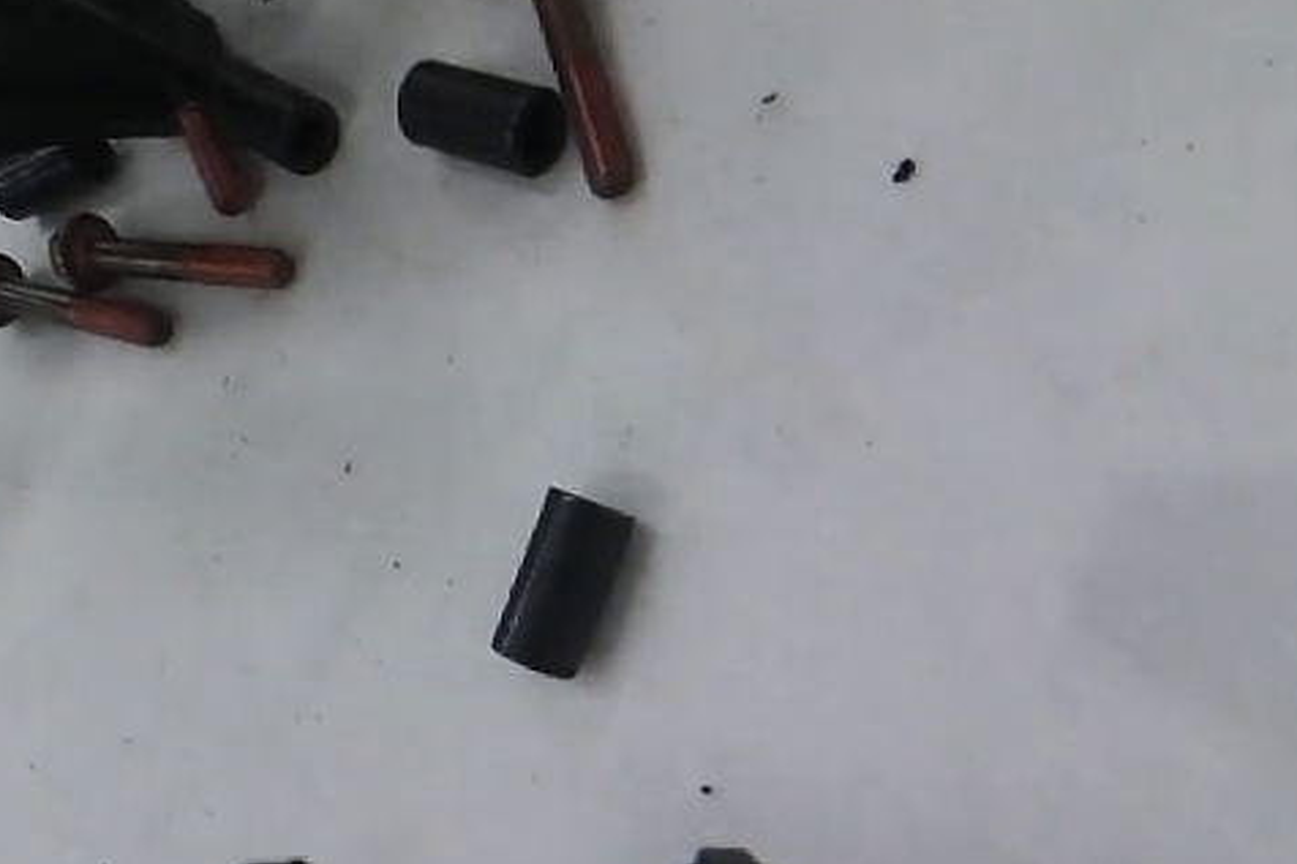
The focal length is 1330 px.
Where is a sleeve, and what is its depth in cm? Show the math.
Location: (565, 581)
Endpoints: (533, 668), (596, 503)
Size in the image = √((596 - 533)² + (668 - 503)²) = 177 px
Real size ≈ 3.4 cm
Depth = focal length · real size / size in the image = 1330 · 3.4 / 177 = 25.5 cm
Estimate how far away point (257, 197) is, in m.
0.34
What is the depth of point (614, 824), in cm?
25.9
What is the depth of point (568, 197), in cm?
28.3
